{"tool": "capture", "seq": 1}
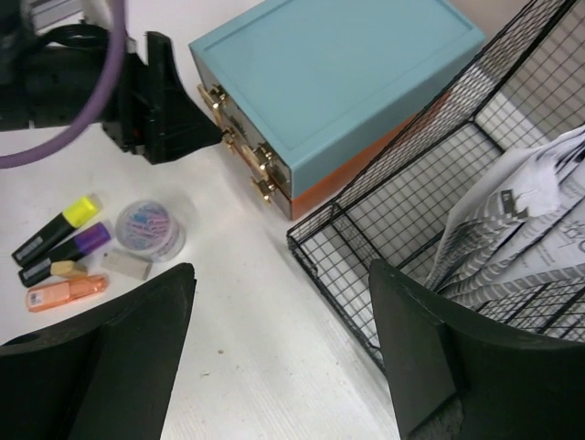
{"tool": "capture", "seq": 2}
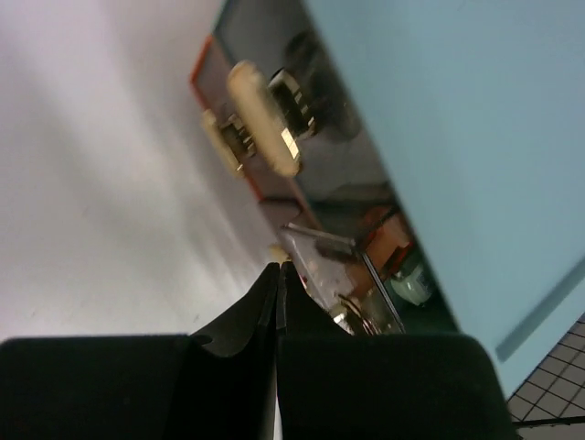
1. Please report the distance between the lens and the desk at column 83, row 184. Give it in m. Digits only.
0.198
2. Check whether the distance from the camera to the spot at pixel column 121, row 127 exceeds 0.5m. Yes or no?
No.
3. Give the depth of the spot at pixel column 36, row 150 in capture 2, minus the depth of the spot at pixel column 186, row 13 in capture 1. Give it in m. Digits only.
-0.341
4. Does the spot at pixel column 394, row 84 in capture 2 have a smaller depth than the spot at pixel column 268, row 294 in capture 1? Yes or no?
Yes.
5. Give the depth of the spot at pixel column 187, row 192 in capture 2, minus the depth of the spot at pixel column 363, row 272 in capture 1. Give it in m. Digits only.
-0.194
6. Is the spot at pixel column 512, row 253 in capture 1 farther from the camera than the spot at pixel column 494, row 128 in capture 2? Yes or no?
Yes.
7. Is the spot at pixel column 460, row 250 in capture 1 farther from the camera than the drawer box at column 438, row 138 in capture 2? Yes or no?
Yes.
